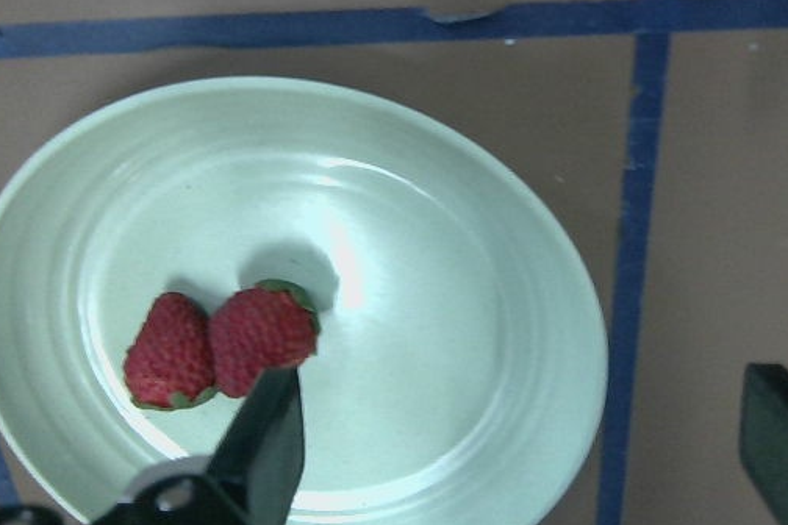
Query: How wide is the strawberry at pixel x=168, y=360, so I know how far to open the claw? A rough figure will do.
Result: 1 in.
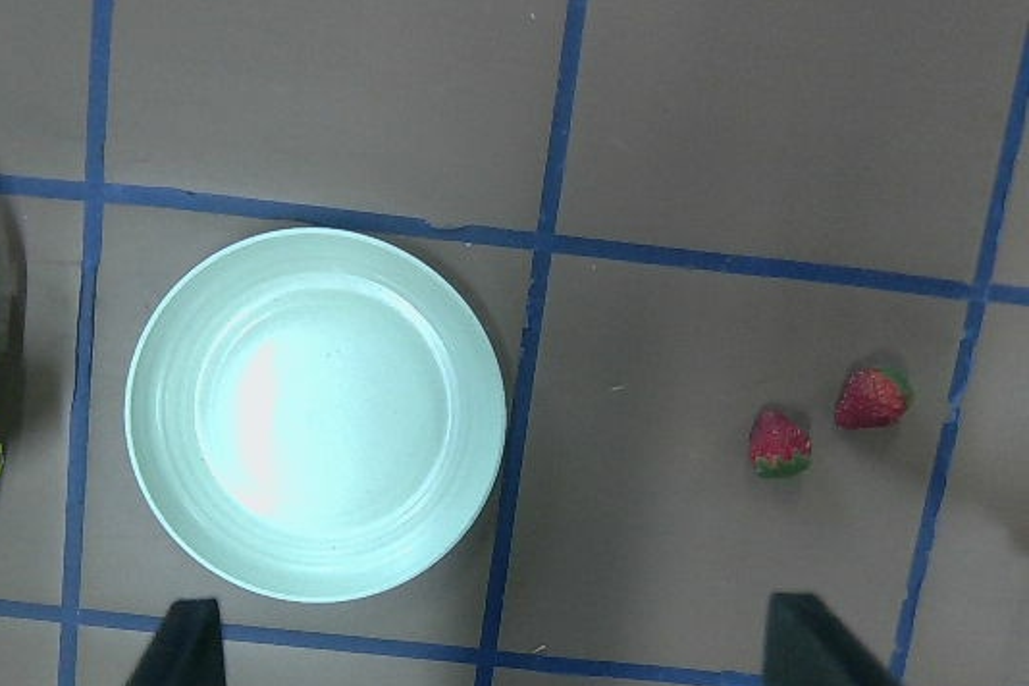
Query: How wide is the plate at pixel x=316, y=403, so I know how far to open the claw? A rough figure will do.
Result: 8 in.
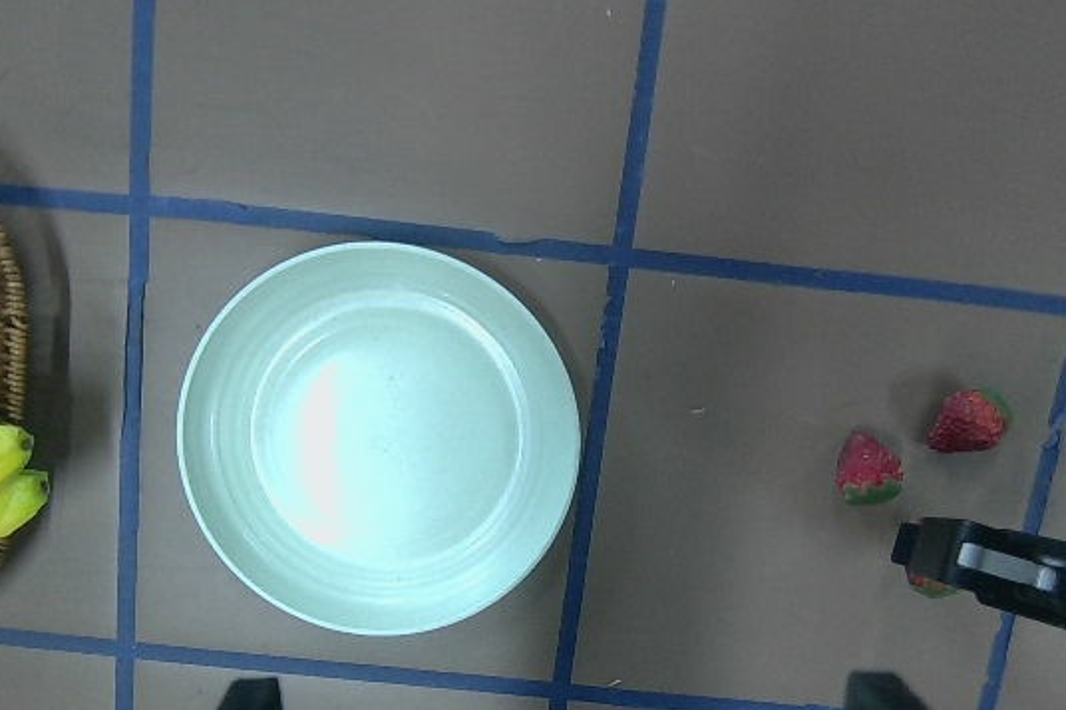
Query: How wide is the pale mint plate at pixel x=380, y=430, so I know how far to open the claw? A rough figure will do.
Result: 8 in.
